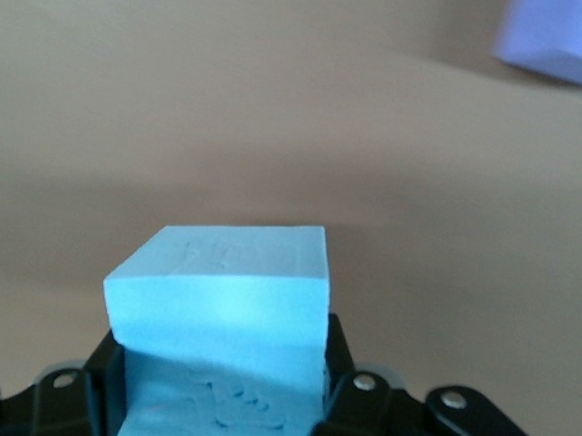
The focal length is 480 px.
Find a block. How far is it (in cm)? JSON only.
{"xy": [218, 308], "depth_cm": 12.6}
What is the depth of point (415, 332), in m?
0.276
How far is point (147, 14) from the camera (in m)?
0.250
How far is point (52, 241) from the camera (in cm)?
27.0
